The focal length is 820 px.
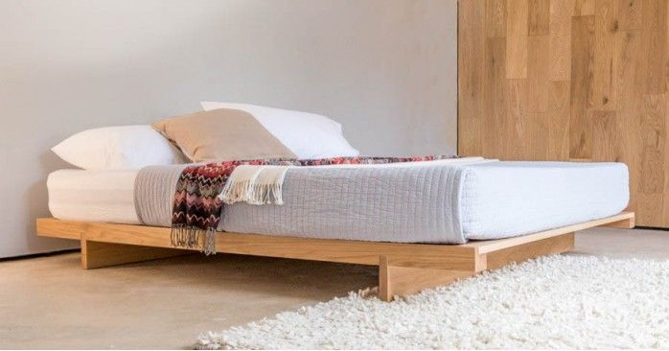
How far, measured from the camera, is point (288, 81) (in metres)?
5.24

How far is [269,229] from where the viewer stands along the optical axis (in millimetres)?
2877

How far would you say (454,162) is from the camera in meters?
3.80

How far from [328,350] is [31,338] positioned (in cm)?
86

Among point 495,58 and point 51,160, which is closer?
point 51,160

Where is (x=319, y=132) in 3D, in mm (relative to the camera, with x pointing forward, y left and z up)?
(4402, 80, 229)

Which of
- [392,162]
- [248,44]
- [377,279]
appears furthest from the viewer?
[248,44]

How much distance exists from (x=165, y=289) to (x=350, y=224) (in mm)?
790

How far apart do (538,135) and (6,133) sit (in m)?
3.46

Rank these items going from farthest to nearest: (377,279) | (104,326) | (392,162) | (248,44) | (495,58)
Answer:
1. (495,58)
2. (248,44)
3. (392,162)
4. (377,279)
5. (104,326)

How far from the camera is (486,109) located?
19.4 ft

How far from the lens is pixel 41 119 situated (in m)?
3.93

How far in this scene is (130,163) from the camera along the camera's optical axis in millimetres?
3607

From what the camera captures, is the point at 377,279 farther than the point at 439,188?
Yes

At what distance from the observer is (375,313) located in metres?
2.41

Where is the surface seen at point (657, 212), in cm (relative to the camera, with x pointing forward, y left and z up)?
(517, -204, -23)

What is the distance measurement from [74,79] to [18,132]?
0.41 m

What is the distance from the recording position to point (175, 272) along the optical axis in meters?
3.41

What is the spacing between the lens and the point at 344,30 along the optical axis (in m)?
5.63

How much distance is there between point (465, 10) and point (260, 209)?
361cm

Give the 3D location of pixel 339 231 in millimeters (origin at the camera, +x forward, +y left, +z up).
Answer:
(2719, -17, -186)

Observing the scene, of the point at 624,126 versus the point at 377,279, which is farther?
the point at 624,126

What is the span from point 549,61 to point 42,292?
3804mm
